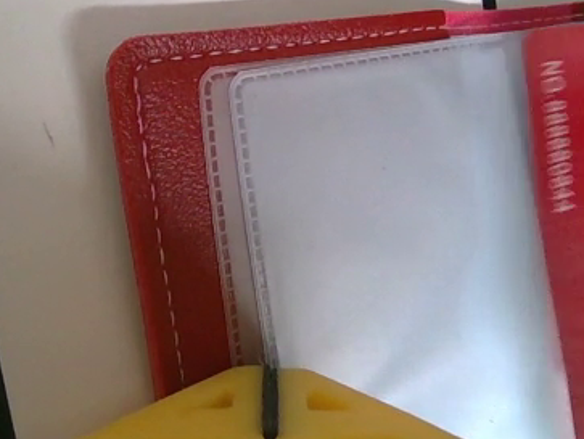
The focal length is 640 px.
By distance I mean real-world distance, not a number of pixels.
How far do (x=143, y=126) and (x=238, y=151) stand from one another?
14 mm

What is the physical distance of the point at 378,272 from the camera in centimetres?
10.2

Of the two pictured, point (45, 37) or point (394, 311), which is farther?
point (394, 311)

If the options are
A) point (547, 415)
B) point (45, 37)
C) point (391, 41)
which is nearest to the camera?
point (45, 37)

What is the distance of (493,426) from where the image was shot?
118 mm

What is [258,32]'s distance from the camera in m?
0.092

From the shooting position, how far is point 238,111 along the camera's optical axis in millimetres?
89

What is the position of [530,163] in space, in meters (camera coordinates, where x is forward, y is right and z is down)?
(0.113, 0.042, -0.010)

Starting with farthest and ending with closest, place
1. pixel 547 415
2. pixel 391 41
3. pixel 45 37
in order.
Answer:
pixel 547 415
pixel 391 41
pixel 45 37

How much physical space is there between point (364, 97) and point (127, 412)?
0.190ft

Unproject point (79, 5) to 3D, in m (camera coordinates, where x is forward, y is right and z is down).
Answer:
(0.082, -0.028, -0.029)

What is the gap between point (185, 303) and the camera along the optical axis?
3.50 inches

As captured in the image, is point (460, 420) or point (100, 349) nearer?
point (100, 349)

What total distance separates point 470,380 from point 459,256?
2.2 cm

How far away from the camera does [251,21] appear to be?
96mm

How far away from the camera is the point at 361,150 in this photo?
9.9 centimetres

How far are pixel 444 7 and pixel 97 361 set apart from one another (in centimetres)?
8.6

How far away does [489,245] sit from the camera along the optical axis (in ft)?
0.369

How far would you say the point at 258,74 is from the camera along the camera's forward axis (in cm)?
9.0

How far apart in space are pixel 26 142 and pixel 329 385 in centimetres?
5.1

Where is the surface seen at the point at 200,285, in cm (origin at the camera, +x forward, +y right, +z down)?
(8.9, -1.3, 0.9)
